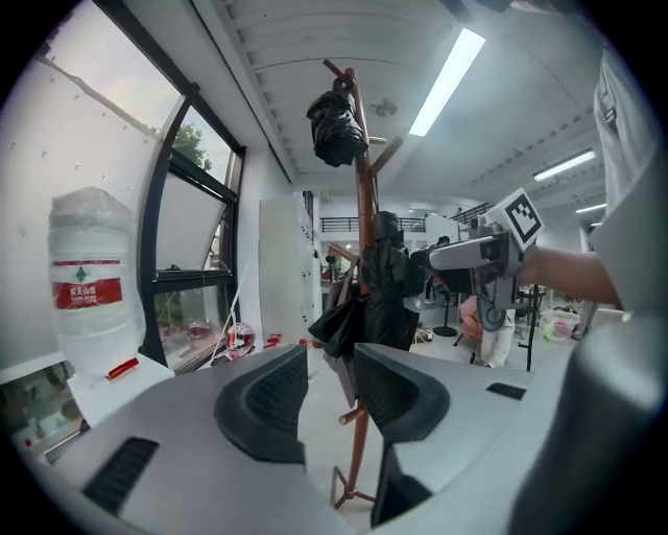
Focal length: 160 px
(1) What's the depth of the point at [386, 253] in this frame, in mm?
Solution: Approximately 220 millimetres
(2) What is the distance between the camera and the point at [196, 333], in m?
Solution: Approximately 1.146 metres
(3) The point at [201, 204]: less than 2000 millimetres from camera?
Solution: Yes
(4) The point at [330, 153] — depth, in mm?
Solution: Approximately 233 millimetres
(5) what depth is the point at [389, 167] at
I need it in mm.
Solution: Approximately 2453 millimetres
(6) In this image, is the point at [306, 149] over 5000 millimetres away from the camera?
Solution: No
